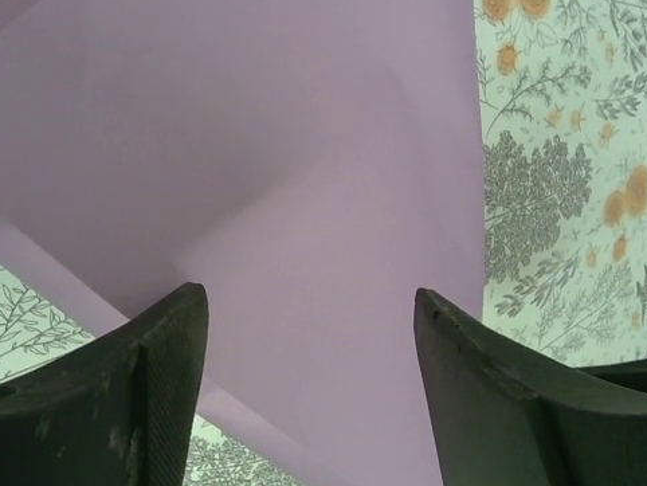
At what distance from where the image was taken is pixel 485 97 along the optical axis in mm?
348

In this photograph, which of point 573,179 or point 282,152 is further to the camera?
point 573,179

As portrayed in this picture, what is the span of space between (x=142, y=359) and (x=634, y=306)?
517 mm

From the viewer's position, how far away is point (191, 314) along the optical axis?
0.13 meters

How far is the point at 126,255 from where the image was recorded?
190 millimetres

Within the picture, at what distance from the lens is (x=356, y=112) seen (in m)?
0.24

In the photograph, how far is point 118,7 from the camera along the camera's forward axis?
0.17 m

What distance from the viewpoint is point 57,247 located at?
0.18 meters

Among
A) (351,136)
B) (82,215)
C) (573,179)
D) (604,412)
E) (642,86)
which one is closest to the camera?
(604,412)

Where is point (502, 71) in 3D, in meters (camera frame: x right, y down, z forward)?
(0.121, -0.115, 0.355)

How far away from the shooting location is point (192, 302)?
0.14 metres

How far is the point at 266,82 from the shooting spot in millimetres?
210

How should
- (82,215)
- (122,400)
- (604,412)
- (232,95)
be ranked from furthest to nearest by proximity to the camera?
(232,95)
(82,215)
(122,400)
(604,412)

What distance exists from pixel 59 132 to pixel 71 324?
0.296ft

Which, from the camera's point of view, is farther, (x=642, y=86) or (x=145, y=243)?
(x=642, y=86)

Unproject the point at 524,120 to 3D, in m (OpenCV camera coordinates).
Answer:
(0.142, -0.087, 0.374)

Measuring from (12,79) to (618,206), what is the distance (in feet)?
1.52

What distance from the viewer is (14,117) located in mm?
163

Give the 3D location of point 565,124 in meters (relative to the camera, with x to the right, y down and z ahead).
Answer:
(0.184, -0.091, 0.403)

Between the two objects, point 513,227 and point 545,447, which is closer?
point 545,447

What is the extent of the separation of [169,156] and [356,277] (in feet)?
0.36

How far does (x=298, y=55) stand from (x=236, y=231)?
0.255ft

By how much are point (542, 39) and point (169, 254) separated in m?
0.32
